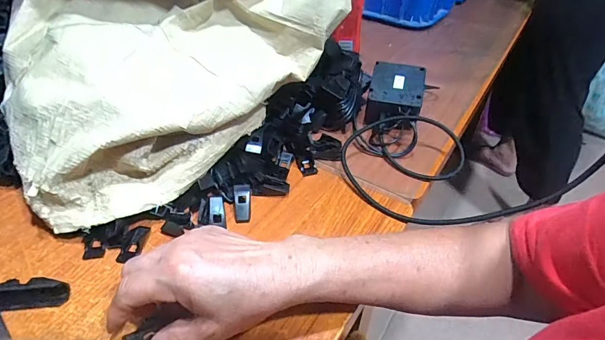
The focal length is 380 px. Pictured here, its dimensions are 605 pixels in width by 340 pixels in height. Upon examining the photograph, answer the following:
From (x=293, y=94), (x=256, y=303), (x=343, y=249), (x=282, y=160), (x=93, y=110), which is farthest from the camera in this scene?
(x=293, y=94)

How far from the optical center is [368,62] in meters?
0.742

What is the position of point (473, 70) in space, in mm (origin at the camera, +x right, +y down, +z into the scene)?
(315, -182, 700)

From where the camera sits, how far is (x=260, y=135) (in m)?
0.443

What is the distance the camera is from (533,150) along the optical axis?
1.161 metres

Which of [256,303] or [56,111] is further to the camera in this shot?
[56,111]

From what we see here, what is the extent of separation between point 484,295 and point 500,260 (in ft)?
0.103

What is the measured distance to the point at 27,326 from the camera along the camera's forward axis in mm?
305

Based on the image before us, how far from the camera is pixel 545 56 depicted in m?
0.971

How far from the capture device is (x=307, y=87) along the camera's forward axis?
20.47 inches

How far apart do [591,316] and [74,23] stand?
0.520 meters

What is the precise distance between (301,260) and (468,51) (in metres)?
0.686

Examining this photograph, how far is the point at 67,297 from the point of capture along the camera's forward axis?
32.4 cm

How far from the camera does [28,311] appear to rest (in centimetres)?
31.4

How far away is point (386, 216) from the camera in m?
0.404

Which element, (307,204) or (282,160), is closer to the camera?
(307,204)

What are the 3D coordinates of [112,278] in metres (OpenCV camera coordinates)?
(-0.169, 0.097, 0.339)

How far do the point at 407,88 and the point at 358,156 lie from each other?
11.8cm

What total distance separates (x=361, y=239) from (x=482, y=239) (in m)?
0.105

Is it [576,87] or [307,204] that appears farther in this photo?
[576,87]

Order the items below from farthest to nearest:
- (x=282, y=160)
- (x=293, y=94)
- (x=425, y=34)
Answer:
(x=425, y=34) > (x=293, y=94) > (x=282, y=160)

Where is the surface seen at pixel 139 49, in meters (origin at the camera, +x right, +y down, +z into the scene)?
(-0.172, -0.127, 0.403)

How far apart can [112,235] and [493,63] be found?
2.377 feet
